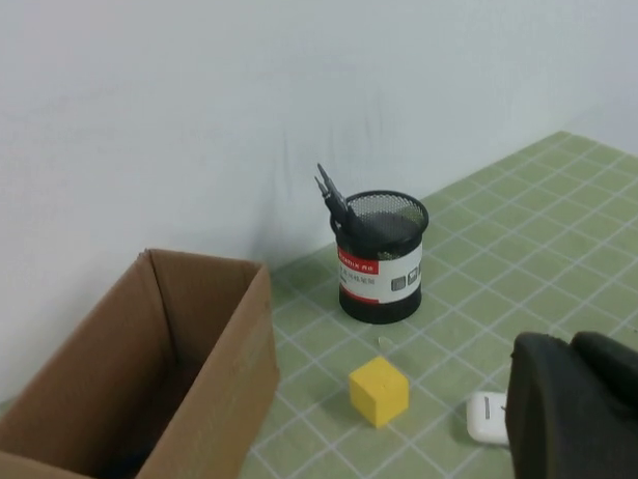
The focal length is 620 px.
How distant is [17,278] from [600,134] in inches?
27.88

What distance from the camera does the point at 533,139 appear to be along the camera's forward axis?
83.3cm

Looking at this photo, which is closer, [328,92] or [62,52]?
[62,52]

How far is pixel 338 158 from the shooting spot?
28.00 inches

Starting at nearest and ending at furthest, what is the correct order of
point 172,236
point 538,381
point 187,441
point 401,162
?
1. point 538,381
2. point 187,441
3. point 172,236
4. point 401,162

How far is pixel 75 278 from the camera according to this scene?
581 millimetres

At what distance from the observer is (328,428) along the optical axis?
0.522 metres

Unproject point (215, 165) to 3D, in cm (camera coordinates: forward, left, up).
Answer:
(62.0, 10.2, 7.3)

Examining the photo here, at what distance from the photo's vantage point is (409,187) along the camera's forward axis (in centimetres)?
80.0

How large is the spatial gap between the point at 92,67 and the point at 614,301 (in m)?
0.495

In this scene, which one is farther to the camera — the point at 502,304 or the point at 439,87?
the point at 439,87

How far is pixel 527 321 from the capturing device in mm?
572

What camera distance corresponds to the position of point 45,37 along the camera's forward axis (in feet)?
1.600

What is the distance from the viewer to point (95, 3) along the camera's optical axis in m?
0.499

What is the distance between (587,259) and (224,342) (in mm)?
380

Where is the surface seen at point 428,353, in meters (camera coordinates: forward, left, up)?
(0.565, -0.099, -0.103)

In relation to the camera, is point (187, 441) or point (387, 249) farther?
point (387, 249)

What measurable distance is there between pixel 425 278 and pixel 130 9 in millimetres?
370

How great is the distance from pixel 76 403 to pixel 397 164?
46.4cm

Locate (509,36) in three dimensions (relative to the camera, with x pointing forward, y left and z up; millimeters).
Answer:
(791, -238, 253)

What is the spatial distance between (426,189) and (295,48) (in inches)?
10.78

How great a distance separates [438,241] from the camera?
686 mm

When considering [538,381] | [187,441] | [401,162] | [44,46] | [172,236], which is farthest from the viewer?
[401,162]
